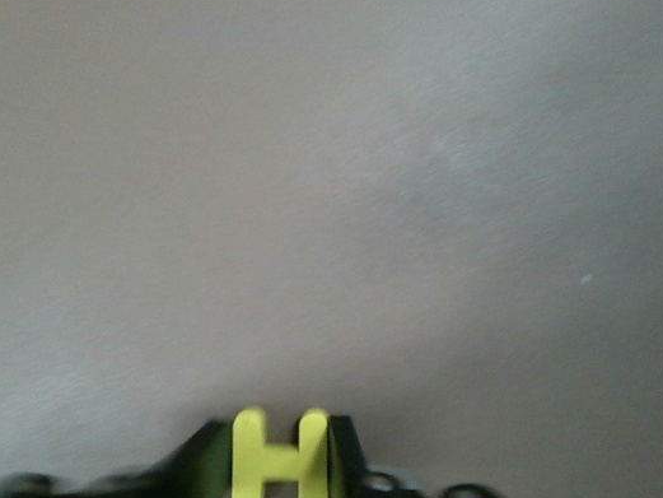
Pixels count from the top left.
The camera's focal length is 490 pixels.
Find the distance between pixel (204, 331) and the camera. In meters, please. That's 0.159 m.
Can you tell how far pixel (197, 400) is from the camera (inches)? Looks like 6.2 in.
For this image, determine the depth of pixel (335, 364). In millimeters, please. Its depth is about 158 mm.
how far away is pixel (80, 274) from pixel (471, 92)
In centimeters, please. Somewhere around 14.4 cm.
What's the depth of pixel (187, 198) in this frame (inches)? Estimated at 6.5 in.
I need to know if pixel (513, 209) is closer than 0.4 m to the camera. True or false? True
